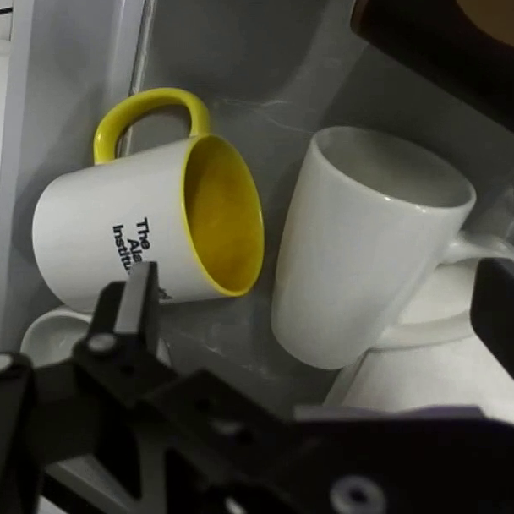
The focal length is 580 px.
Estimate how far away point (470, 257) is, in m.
0.241
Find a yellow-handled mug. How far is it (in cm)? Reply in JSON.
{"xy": [161, 206], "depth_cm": 25.9}
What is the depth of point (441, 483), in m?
0.078
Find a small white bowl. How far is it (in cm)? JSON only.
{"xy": [59, 326], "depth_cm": 35.7}
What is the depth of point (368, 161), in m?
0.268
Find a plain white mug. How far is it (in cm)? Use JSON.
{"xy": [382, 202], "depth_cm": 21.8}
